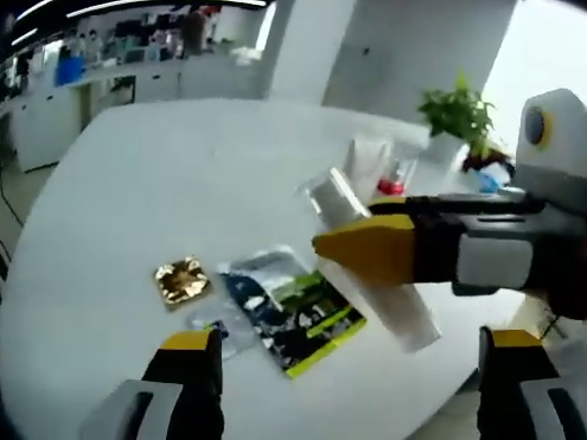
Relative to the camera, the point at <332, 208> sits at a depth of 13.2 cm.
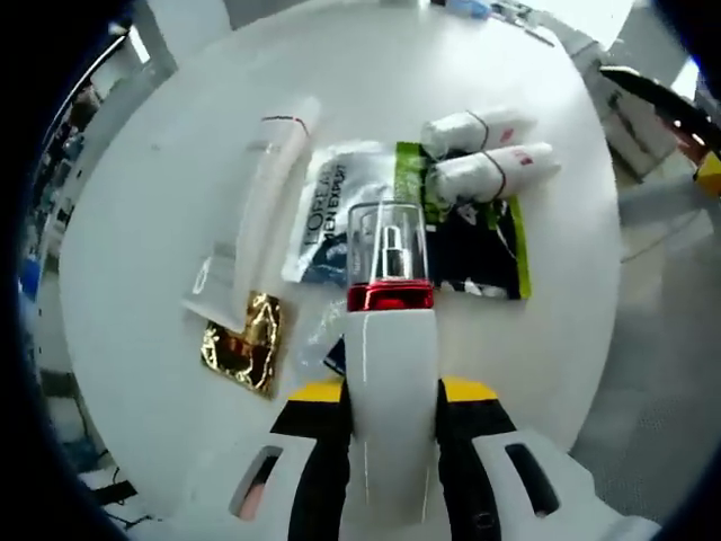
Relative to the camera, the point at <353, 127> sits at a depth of 17.4 cm.
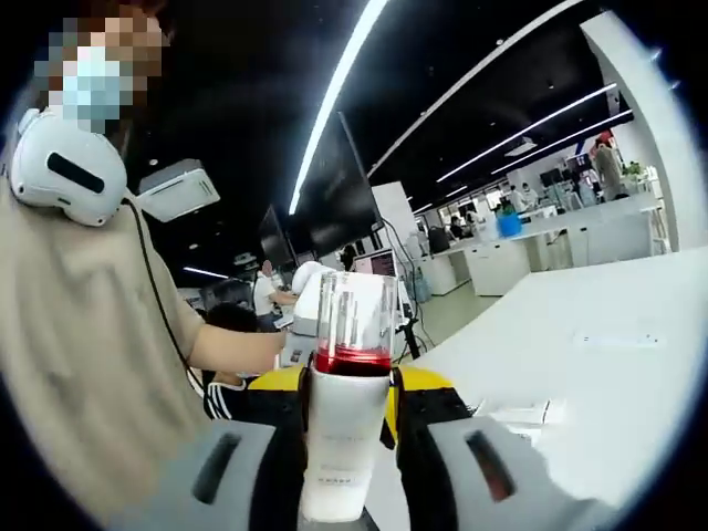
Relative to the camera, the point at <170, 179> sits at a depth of 176.4 cm.
